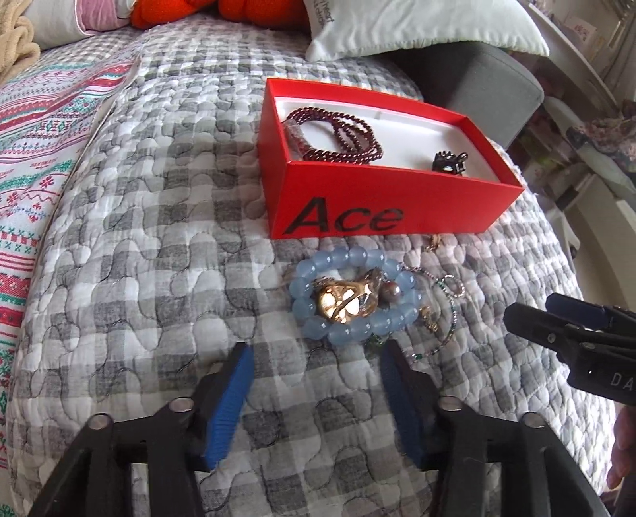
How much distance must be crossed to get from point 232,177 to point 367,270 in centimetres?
10.7

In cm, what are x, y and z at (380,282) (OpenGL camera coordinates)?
(3.5, -0.8, -16.5)

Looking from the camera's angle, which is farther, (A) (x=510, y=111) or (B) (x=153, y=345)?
(A) (x=510, y=111)

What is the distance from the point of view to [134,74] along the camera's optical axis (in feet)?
0.84

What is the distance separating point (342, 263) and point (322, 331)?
43 millimetres

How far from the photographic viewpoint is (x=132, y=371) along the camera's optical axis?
0.347 feet

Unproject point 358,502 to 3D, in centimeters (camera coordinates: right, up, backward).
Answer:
(1.8, -10.6, -9.9)

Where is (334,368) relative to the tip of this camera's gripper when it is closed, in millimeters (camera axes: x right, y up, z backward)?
(8, -13, -4)

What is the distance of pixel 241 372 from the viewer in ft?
0.32

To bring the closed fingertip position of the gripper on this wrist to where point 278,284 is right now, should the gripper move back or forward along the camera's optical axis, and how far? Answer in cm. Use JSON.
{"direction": "forward", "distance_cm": 2.1}

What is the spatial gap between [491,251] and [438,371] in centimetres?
12.5

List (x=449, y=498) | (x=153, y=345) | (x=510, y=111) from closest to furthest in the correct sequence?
1. (x=449, y=498)
2. (x=153, y=345)
3. (x=510, y=111)

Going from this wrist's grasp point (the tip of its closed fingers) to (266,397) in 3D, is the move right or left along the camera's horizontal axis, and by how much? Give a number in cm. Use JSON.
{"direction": "left", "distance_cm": 2.3}

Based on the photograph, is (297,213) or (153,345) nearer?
(153,345)

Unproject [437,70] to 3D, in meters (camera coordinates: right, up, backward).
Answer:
(0.190, 0.315, -0.360)

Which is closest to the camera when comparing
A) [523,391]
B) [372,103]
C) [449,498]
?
[449,498]

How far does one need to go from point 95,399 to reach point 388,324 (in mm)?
153

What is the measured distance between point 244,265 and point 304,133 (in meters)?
0.09

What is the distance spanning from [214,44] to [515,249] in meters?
0.50

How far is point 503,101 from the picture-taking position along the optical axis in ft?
1.13

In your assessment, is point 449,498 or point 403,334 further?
point 403,334

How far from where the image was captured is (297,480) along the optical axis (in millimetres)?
100

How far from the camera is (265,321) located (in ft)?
0.45

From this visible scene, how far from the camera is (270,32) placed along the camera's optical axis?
1.393 ft

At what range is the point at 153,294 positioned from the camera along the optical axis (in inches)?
5.05

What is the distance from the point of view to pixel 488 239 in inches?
8.67

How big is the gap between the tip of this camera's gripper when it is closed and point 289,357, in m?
0.01
